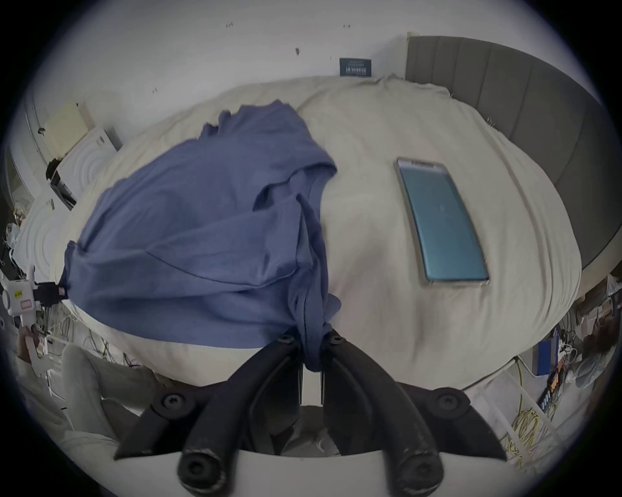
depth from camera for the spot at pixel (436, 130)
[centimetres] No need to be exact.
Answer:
24
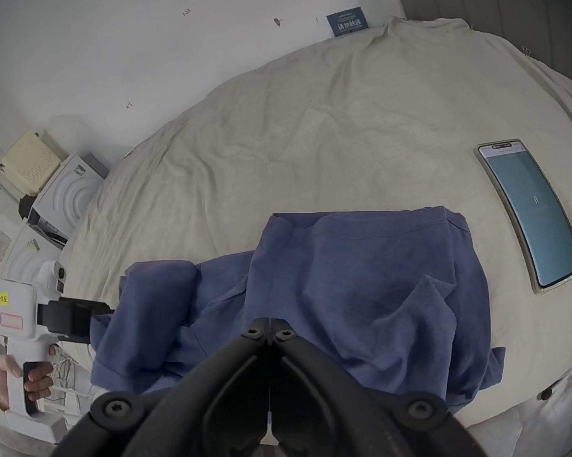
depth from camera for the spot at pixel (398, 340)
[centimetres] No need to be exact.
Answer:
9
